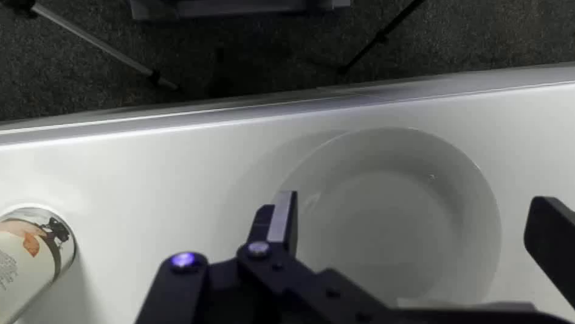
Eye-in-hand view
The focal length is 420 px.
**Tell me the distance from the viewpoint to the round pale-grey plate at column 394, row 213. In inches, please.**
about 16 inches

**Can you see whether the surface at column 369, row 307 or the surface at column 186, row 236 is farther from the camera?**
the surface at column 186, row 236

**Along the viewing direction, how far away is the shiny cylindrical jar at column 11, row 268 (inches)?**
about 12 inches

